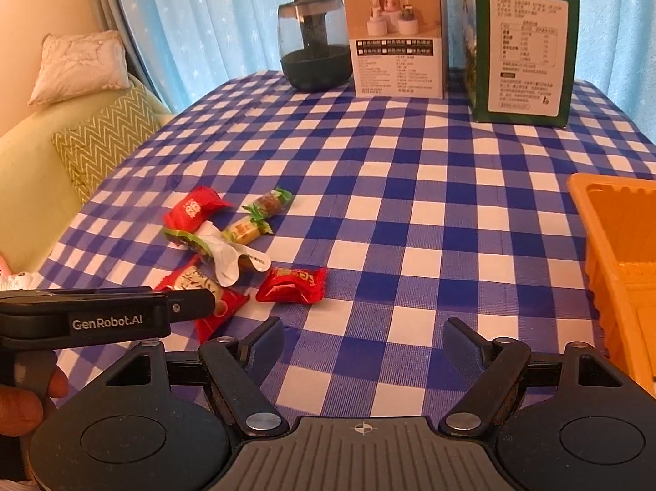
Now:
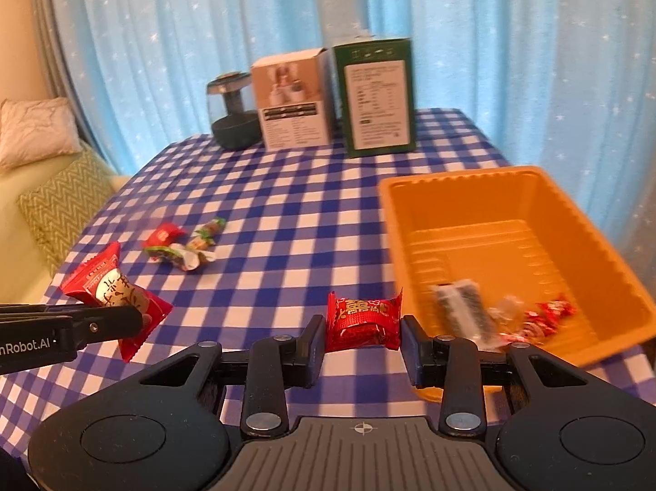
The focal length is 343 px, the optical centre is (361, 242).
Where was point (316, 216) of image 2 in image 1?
[439, 208]
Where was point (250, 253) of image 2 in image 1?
[331, 261]
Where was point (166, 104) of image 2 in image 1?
[229, 37]
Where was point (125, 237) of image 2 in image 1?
[147, 199]
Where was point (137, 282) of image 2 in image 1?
[148, 279]
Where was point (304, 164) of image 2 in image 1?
[411, 121]
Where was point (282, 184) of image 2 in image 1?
[382, 145]
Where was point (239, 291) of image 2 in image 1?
[308, 334]
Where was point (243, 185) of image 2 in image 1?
[322, 140]
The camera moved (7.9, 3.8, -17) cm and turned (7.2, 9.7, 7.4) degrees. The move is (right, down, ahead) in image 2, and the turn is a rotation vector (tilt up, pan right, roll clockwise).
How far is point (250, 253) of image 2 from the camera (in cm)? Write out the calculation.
Same point in image 1: (331, 261)
Lens distortion: small
With the camera's turn undone = (331, 261) rotated by (-7.2, -9.7, -7.4) degrees = (276, 314)
Disparity in y = 314 - 253 = 61 px
Pixels from centre = 314 - 242 = 72 px
Depth = (focal length × move down - pixels from centre × move ahead) / disparity = (343 × 3.8 - 72 × (-17)) / 61 = (1303.4 - (-1224)) / 61 = 2527.4 / 61 = 41.4 cm
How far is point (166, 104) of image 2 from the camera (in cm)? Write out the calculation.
Same point in image 1: (229, 37)
Lens distortion: too large to triangulate
Depth by eye ≈ 100.5 cm
